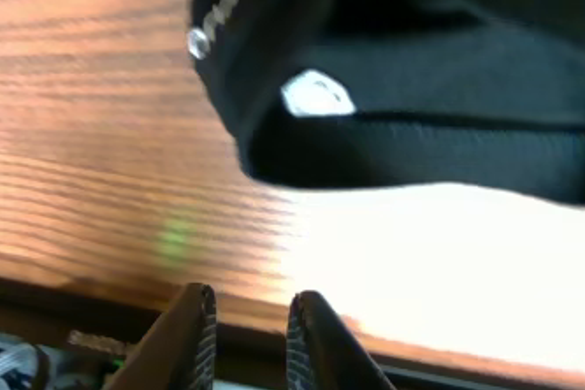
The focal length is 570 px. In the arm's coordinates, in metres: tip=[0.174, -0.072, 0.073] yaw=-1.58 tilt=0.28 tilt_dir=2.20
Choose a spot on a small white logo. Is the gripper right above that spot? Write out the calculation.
Small white logo: pixel (204, 36)
Where the gripper would land: (311, 93)
Offset right in the picture: about -0.025 m
Offset up in the picture: about 0.019 m
Picture right, in the arm's axes = (cos(yaw), sin(yaw)) = (cos(-1.58), sin(-1.58)) = (-0.009, -1.000)
Picture up, in the arm's axes = (-sin(yaw), cos(yaw)) = (1.000, -0.009)
Move = offset right * picture right + offset up * picture up = -0.025 * (-0.009, -1.000) + 0.019 * (1.000, -0.009) = (0.019, 0.025) m
New position = tip + move = (0.174, -0.072) + (0.019, 0.025) = (0.193, -0.047) m
Distance to move = sqrt(0.019^2 + 0.025^2) = 0.031 m
Lined up (within 0.02 m)? 0.031 >= 0.02, so no
